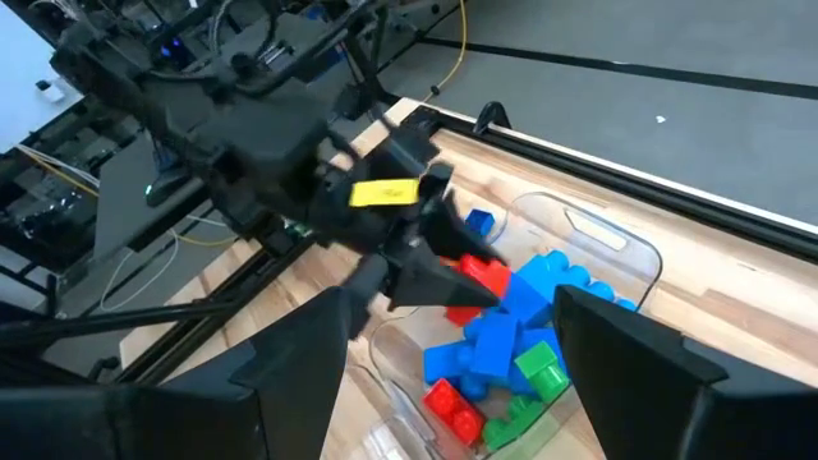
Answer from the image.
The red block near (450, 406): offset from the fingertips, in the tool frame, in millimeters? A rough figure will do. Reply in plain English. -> The gripper should go 22 millimeters right, 243 millimeters down and 220 millimeters forward.
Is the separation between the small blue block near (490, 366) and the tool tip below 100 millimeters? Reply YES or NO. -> NO.
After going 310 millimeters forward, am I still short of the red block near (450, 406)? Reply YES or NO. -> NO.
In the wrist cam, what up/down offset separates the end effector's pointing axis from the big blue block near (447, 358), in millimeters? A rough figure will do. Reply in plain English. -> 230 millimeters down in the tool frame.
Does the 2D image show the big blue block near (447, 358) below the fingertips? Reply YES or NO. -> YES.
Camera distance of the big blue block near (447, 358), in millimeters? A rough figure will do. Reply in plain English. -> It's 449 millimeters away.
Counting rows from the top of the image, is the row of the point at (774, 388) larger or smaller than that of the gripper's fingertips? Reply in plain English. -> The row number is larger for the point at (774, 388).
